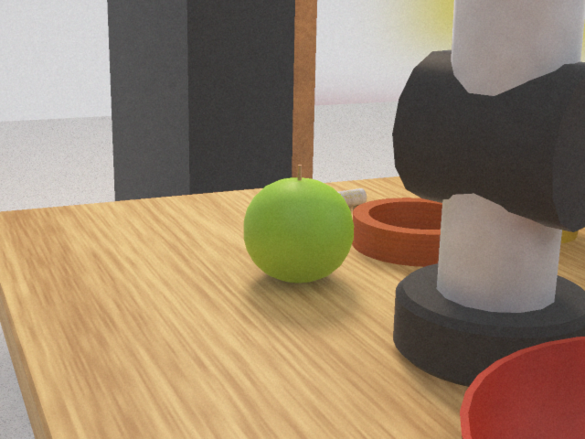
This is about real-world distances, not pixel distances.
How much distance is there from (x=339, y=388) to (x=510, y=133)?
15.1 centimetres

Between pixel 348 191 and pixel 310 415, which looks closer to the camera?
pixel 310 415

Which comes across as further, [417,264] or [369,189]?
[369,189]

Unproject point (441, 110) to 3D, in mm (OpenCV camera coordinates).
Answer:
(74, -54, 437)

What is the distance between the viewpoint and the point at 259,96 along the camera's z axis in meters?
1.546

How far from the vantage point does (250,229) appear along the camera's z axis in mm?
566

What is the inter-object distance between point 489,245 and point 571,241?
0.883ft

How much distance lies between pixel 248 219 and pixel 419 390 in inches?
7.10

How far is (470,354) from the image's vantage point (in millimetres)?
438

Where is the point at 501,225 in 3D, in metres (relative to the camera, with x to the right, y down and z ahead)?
(0.104, 0.003, 0.439)

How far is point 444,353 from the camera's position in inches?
17.54

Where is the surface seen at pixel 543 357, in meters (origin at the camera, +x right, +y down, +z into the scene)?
(0.105, 0.058, 0.369)

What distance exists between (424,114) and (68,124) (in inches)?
174.50

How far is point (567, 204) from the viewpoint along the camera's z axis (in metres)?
0.421

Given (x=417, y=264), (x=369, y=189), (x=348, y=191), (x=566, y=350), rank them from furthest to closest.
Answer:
1. (x=369, y=189)
2. (x=348, y=191)
3. (x=417, y=264)
4. (x=566, y=350)

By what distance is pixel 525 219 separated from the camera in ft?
1.434

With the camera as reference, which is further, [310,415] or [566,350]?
[310,415]

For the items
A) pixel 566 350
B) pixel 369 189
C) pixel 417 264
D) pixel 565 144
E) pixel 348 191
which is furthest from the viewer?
pixel 369 189

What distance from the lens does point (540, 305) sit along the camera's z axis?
45.5 cm

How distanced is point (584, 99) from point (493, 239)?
0.081 m

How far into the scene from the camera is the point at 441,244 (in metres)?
0.472

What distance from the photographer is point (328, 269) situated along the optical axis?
56.8cm

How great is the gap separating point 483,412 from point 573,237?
1.257 ft
